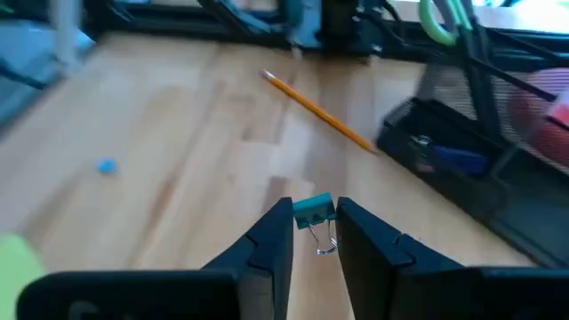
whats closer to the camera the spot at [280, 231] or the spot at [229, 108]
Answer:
The spot at [280, 231] is nearer the lens.
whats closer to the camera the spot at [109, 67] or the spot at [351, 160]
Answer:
The spot at [351, 160] is nearer the lens.
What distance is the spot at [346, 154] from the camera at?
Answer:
0.304m.
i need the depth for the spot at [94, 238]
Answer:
Its depth is about 0.253m.
